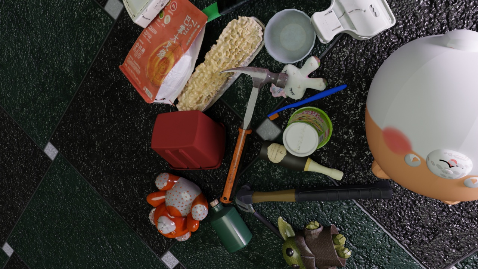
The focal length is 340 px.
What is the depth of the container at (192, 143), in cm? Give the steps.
Edge pixels: (151, 140), (225, 140)
Actual size across the view: about 17.8 cm
Apparent size = 225 - 151 = 74 px
Distance from the camera = focal length * actual size / apparent size = 340 * 17.8 / 74 = 81.8 cm
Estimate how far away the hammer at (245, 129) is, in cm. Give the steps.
Edge pixels: (233, 68), (231, 202)
Actual size across the view: about 29.3 cm
Apparent size = sqrt((233 - 231)^2 + (202 - 68)^2) = 134 px
Distance from the camera = focal length * actual size / apparent size = 340 * 29.3 / 134 = 74.3 cm
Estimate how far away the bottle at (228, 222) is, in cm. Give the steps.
Edge pixels: (213, 200), (243, 248)
Actual size across the view: about 14.0 cm
Apparent size = sqrt((243 - 213)^2 + (248 - 200)^2) = 57 px
Distance from the camera = focal length * actual size / apparent size = 340 * 14.0 / 57 = 83.5 cm
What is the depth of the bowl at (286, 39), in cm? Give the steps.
Edge pixels: (289, 8), (289, 63)
Actual size across the view: about 11.3 cm
Apparent size = 63 - 8 = 55 px
Distance from the camera = focal length * actual size / apparent size = 340 * 11.3 / 55 = 69.9 cm
